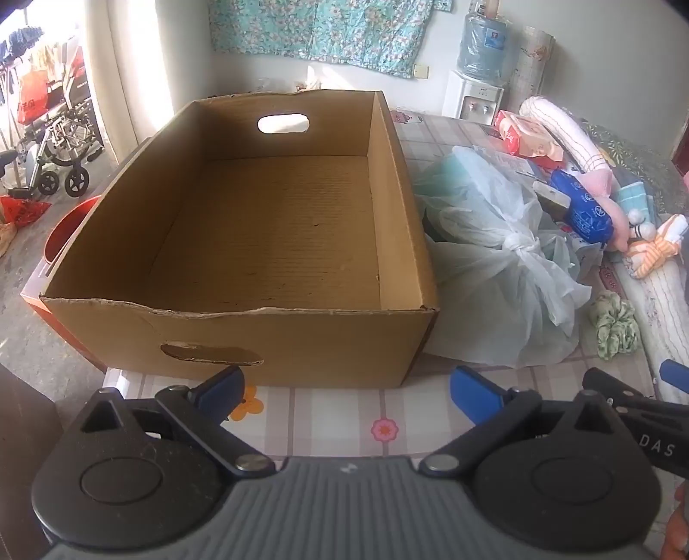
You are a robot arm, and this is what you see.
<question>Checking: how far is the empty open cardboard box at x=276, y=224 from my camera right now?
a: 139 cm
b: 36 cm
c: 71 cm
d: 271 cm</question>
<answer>b</answer>
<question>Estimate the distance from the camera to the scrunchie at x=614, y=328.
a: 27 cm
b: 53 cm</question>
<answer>a</answer>
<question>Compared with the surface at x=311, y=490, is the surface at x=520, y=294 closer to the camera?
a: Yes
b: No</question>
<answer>b</answer>
